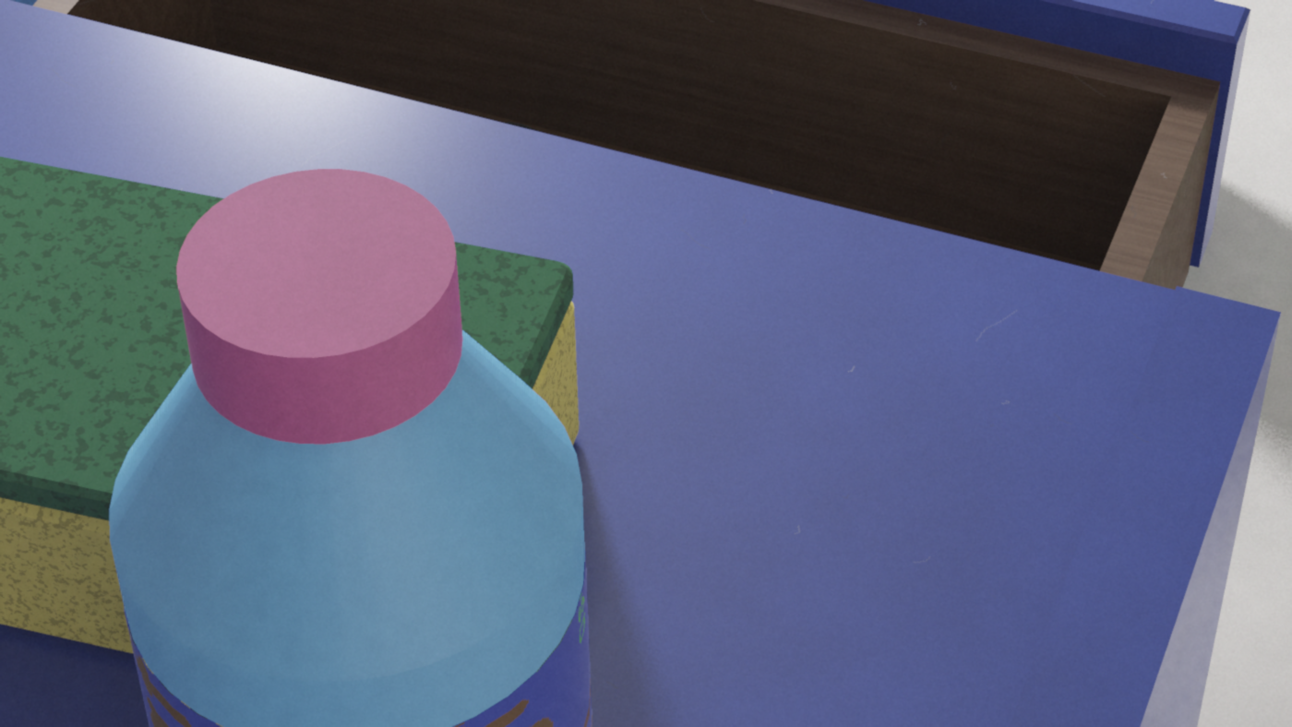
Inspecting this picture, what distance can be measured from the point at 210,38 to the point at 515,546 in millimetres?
358

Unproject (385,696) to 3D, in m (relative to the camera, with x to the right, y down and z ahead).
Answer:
(-0.029, 0.037, 0.316)

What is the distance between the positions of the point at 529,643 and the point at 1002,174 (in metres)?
0.293

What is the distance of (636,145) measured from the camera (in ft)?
2.065

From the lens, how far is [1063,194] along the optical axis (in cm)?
59.3

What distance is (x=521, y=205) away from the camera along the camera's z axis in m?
0.498

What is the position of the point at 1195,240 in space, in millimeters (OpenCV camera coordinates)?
(115, -26, 598)

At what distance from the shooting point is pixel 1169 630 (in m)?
0.427

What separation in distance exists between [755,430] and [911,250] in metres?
0.051

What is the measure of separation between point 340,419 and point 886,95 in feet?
1.010

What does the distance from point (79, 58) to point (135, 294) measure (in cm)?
11.3

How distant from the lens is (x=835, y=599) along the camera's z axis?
1.421 feet

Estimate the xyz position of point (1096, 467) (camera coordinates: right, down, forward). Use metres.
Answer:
(0.072, 0.016, 0.452)

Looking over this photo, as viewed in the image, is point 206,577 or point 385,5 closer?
point 206,577

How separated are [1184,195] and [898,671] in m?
0.171

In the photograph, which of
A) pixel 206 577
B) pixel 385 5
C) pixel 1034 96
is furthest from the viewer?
pixel 385 5

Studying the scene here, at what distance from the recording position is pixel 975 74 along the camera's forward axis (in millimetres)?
580

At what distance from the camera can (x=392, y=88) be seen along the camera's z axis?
2.119 feet

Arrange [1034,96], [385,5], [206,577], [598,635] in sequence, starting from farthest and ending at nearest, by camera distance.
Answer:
[385,5] > [1034,96] > [598,635] > [206,577]

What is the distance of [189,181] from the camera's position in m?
0.503

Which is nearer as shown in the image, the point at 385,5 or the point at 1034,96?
the point at 1034,96

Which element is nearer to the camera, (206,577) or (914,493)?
(206,577)

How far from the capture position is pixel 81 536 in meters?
0.408
